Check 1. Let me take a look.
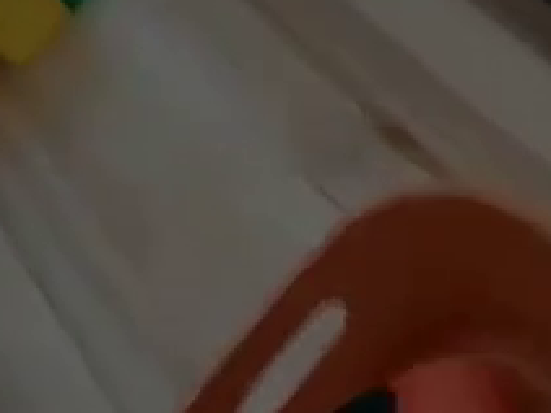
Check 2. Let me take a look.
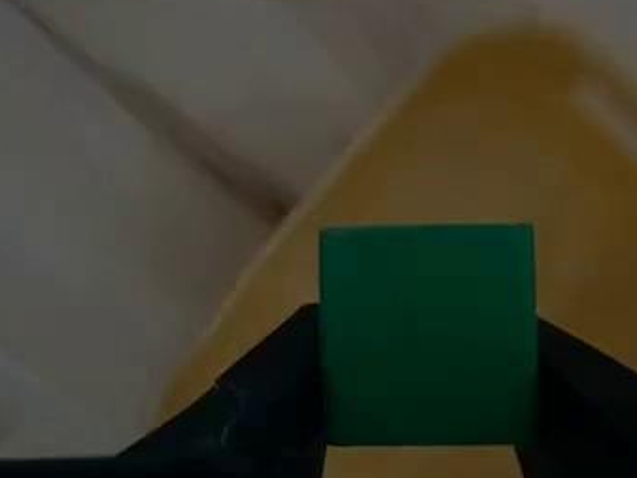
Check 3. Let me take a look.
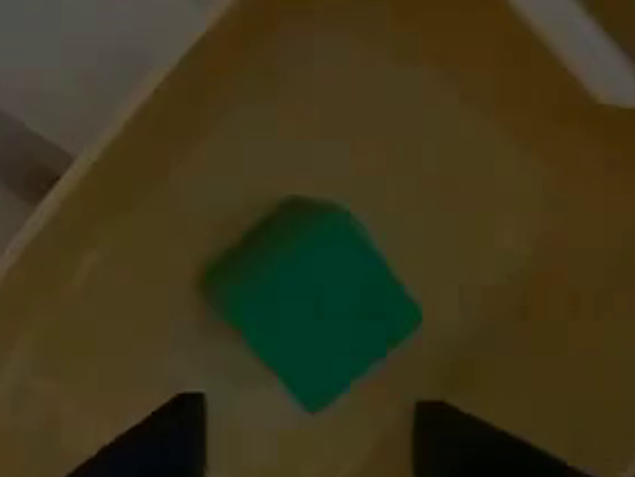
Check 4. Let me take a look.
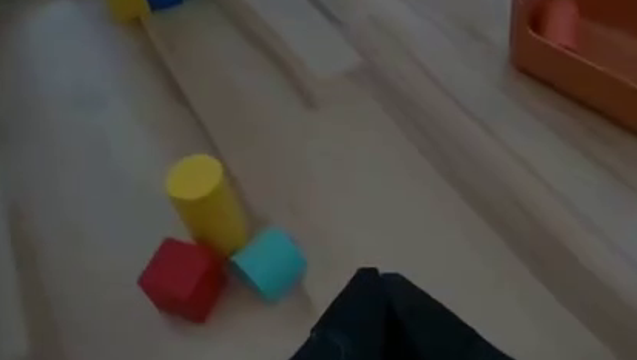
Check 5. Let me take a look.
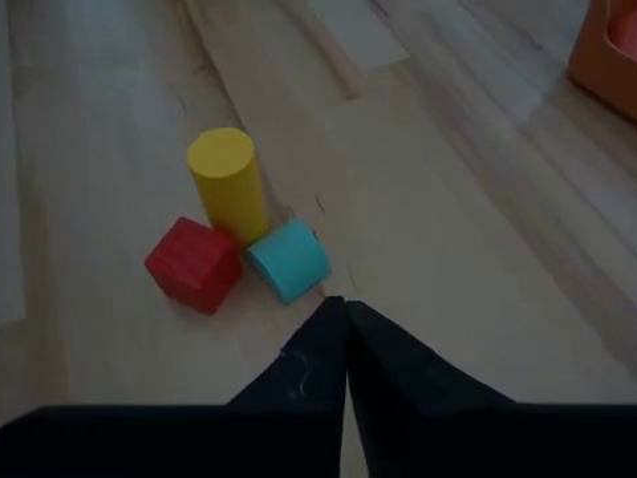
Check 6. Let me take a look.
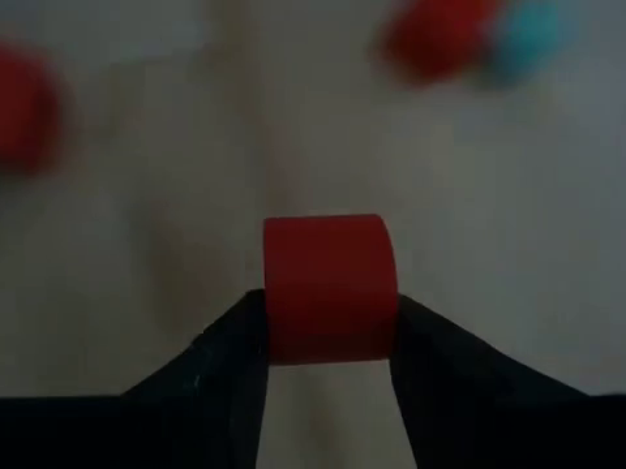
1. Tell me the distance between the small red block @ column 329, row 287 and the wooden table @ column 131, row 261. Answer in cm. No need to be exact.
9
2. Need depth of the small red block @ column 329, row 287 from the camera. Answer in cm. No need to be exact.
10
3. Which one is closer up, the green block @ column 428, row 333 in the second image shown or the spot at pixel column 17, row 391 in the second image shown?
green block @ column 428, row 333 in the second image shown
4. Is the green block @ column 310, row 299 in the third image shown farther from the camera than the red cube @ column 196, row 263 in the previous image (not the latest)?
No
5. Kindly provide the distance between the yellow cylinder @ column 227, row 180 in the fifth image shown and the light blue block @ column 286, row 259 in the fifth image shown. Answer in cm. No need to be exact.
5
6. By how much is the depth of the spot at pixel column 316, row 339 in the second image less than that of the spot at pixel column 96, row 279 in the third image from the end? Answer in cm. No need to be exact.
20
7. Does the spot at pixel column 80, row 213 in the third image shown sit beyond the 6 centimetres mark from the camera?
Yes
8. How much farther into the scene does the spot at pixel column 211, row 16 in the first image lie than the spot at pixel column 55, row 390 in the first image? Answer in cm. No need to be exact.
6
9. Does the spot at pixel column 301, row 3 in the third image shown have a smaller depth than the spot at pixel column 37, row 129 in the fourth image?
Yes
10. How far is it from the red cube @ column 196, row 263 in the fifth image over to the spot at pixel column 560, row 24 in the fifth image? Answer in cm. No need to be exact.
34
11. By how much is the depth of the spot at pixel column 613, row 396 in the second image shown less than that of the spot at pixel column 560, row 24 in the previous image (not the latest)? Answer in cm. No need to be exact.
27
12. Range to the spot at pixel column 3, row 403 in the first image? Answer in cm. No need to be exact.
28
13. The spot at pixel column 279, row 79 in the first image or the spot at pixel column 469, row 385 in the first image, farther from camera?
spot at pixel column 279, row 79 in the first image
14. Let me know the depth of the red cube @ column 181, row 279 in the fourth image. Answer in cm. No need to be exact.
25
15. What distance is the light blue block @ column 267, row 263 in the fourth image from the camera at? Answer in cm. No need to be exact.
27
